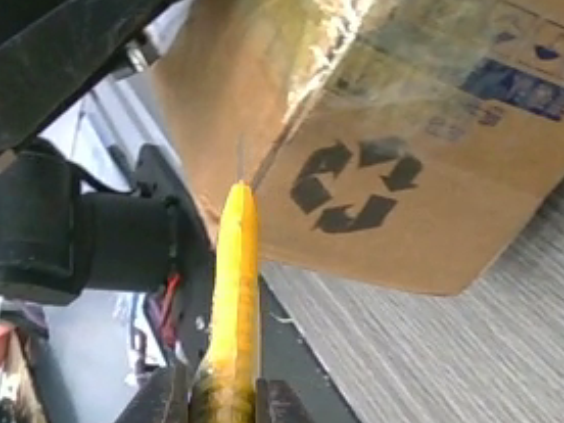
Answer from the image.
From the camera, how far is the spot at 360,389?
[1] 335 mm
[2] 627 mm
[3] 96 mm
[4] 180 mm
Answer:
[1]
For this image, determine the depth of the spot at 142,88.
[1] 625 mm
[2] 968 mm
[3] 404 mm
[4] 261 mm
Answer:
[1]
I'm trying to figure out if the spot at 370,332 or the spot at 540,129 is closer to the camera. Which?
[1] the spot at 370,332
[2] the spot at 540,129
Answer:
[2]
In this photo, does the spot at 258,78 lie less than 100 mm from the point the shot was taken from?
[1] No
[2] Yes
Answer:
[1]
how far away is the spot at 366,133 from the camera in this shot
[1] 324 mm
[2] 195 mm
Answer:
[2]
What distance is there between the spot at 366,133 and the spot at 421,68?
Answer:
20 mm
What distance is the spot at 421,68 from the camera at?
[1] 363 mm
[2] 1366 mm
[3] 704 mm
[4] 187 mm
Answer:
[4]
